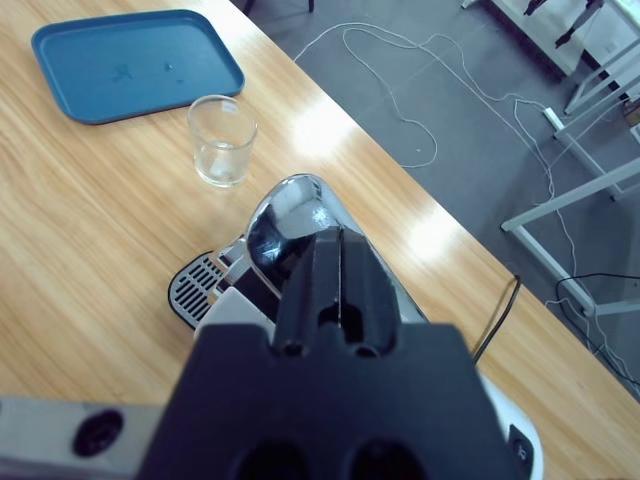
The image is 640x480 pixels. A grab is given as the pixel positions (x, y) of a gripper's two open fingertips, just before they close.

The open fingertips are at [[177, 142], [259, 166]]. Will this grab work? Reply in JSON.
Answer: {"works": true}

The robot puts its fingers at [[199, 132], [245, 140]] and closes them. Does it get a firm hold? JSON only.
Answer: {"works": false, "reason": "too_narrow"}

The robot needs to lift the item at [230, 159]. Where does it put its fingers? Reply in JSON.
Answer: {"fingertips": [[180, 131], [261, 145]]}

